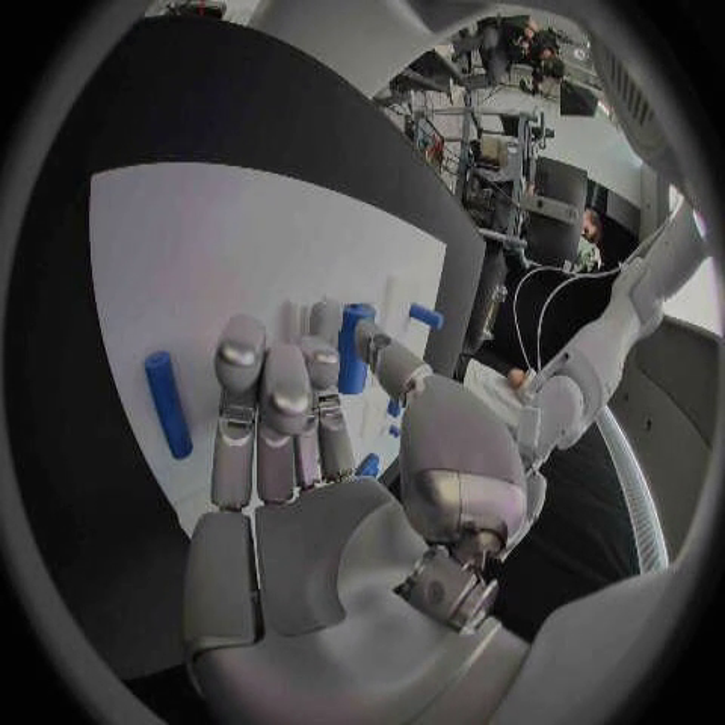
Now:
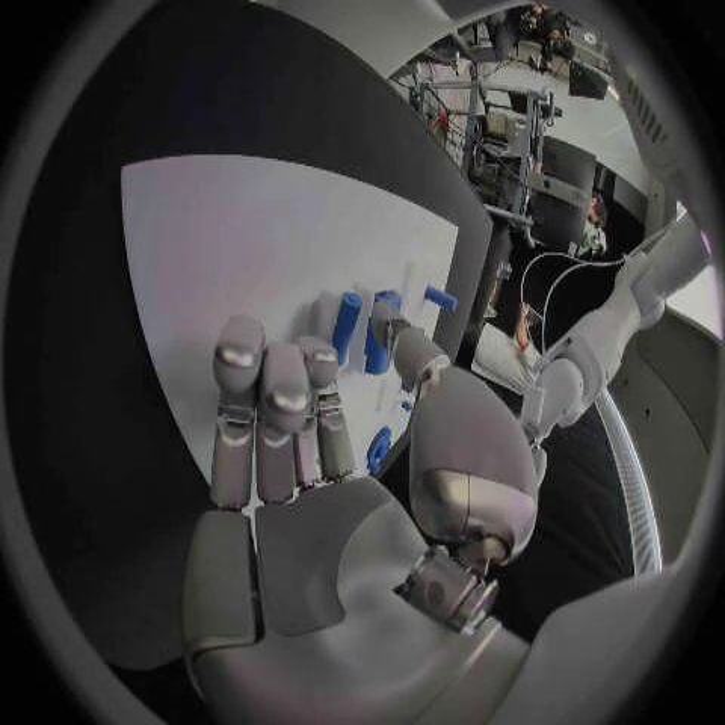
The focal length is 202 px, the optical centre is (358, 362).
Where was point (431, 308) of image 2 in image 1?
[419, 328]
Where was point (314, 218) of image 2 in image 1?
[277, 224]
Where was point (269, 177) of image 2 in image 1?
[229, 182]
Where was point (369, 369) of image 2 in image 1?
[343, 388]
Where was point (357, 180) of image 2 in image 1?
[326, 187]
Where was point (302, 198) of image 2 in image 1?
[264, 204]
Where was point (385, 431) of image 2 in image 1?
[373, 458]
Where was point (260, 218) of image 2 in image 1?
[218, 222]
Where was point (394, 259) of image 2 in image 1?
[372, 272]
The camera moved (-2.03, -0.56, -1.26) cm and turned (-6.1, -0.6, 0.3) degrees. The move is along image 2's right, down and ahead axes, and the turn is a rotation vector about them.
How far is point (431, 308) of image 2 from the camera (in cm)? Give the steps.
Same point in image 1: (419, 328)
Lens distortion: too large to triangulate
Depth by eye ≈ 29.5 cm
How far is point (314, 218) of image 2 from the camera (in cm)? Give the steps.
Same point in image 1: (277, 224)
Lens distortion: too large to triangulate
Depth by eye ≈ 10.7 cm
